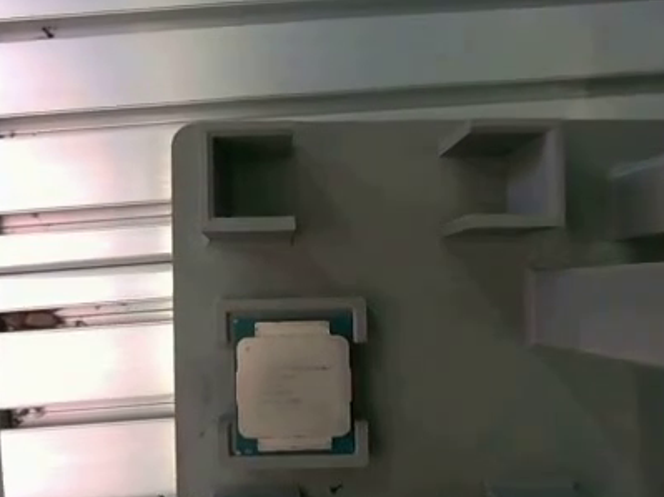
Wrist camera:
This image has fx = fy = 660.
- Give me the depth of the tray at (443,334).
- Approx. 26.8cm.
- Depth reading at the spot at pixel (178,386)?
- Approx. 25.6cm.
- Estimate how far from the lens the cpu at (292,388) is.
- Approx. 24.6cm.
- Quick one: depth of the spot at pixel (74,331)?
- Approx. 25.9cm.
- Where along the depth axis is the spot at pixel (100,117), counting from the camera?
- Approx. 26.7cm.
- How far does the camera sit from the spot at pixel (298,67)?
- Approx. 27.4cm.
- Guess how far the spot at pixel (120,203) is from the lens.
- Approx. 26.4cm.
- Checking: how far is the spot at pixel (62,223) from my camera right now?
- Approx. 26.4cm.
